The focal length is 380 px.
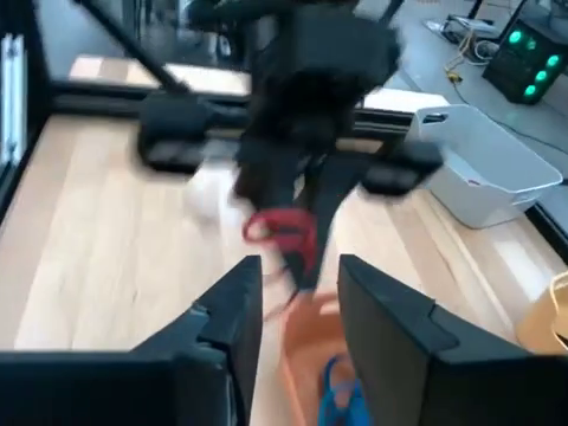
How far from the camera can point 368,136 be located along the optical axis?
0.66m

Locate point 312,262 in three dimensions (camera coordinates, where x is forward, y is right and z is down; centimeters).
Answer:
(20.6, 1.5, 2.6)

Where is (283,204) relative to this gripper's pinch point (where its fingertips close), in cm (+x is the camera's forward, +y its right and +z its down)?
(10.4, -0.4, -2.3)

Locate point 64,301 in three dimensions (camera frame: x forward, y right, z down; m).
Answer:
(0.345, -0.205, 0.082)

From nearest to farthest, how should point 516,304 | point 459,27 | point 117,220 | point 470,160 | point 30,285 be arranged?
point 30,285 → point 117,220 → point 516,304 → point 470,160 → point 459,27

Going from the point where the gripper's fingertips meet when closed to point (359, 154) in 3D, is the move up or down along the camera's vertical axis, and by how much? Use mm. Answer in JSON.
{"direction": "up", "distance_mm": 52}

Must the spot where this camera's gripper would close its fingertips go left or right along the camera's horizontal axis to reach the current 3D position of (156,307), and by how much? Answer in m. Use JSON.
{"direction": "left", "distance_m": 0.126}

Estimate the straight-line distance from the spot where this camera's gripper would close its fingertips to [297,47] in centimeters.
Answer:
12.5

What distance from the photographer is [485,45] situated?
3.56 m

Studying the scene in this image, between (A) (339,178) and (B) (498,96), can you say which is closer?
(A) (339,178)

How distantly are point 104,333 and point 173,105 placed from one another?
239 millimetres

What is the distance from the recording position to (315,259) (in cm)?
20.6

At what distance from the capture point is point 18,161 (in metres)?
0.44

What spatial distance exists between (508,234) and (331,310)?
0.36 m

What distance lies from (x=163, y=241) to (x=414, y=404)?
386 millimetres

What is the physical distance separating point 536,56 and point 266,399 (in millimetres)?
3527

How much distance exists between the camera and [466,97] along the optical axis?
295.9cm

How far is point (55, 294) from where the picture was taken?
13.67 inches

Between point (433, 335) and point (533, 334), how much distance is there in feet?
1.44

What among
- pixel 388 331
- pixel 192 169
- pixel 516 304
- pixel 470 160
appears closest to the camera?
pixel 388 331

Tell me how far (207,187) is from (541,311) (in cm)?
39.3

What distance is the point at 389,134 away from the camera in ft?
2.17

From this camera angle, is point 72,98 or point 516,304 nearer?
point 516,304

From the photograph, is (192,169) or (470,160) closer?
(192,169)

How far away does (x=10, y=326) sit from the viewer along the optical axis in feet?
1.04

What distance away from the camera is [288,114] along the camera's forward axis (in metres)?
0.22

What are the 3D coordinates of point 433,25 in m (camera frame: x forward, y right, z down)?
(3.938, 1.496, -1.884)
